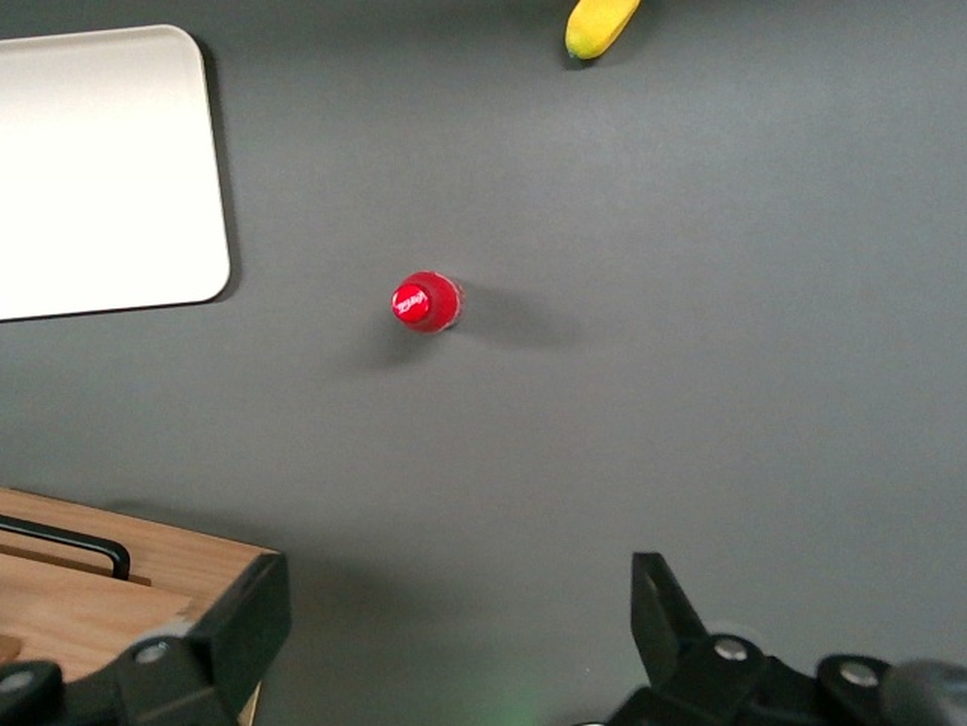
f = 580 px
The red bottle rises 17 centimetres from the tabletop.
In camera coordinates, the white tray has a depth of 58 centimetres.
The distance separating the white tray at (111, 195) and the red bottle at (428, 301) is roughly 38 centimetres.
